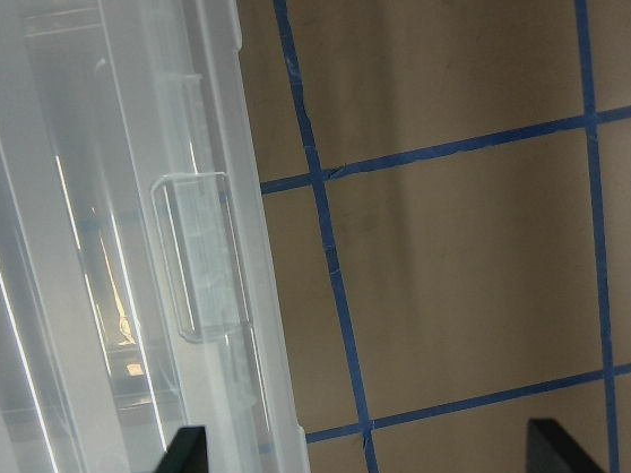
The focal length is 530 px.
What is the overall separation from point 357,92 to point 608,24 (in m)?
0.21

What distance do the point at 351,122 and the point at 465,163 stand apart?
0.339 feet

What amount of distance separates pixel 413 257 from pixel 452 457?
0.680 feet

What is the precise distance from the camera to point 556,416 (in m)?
0.50

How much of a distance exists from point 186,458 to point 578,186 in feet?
1.41

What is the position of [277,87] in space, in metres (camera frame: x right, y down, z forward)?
(-0.030, -0.119, 0.424)

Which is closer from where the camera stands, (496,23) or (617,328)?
(496,23)

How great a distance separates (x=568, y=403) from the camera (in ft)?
1.64

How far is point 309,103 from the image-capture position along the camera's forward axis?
42.8 centimetres

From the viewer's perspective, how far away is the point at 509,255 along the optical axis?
0.46 m

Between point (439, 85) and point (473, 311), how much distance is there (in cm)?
20.1

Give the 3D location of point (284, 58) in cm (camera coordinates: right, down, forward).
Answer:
(-2.5, -14.1, 42.0)

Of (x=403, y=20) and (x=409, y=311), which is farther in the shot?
(x=409, y=311)

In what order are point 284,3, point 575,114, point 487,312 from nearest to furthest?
point 284,3 < point 575,114 < point 487,312

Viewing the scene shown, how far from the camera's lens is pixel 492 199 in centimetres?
45.2

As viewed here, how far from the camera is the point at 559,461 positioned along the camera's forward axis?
0.400 feet

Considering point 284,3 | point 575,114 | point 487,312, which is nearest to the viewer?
point 284,3

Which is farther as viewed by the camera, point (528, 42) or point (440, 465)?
point (440, 465)

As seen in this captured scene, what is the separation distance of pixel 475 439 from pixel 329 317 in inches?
7.54

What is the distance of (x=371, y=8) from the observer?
0.41m

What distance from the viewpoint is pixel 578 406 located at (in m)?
0.50

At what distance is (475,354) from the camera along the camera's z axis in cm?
48.3

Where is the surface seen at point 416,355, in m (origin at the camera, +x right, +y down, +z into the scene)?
(0.093, 0.110, 0.480)
